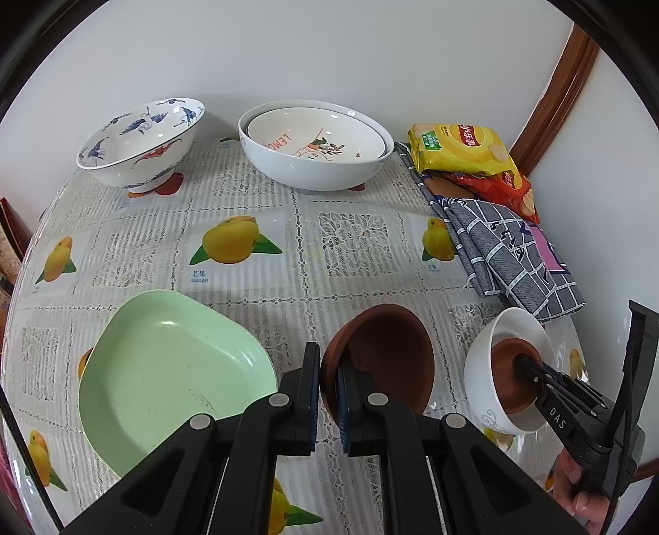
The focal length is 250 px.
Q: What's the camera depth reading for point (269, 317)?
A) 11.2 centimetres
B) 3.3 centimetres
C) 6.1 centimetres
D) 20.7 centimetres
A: D
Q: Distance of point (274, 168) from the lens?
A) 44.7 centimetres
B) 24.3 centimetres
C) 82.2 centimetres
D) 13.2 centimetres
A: B
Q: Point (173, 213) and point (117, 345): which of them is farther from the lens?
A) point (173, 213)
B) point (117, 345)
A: A
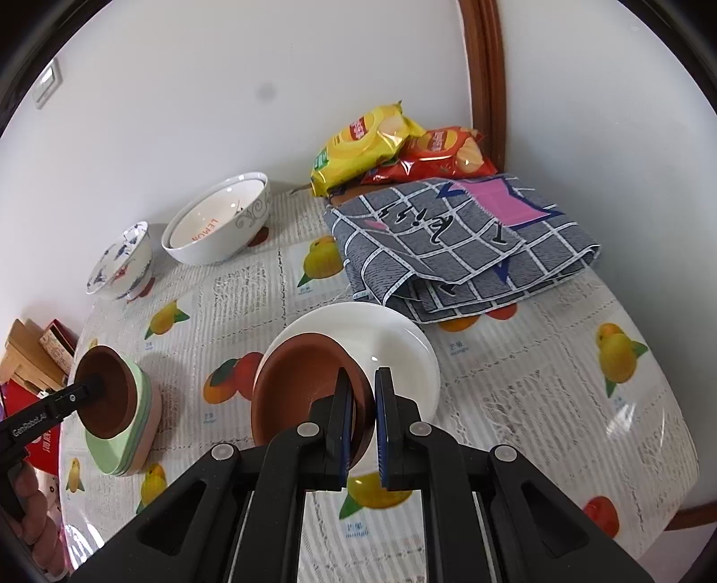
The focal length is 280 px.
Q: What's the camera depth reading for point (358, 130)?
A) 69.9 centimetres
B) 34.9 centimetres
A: B
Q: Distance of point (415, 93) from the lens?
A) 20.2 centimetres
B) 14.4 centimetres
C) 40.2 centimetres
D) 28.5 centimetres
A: C
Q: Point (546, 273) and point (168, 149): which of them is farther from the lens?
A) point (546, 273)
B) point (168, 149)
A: B
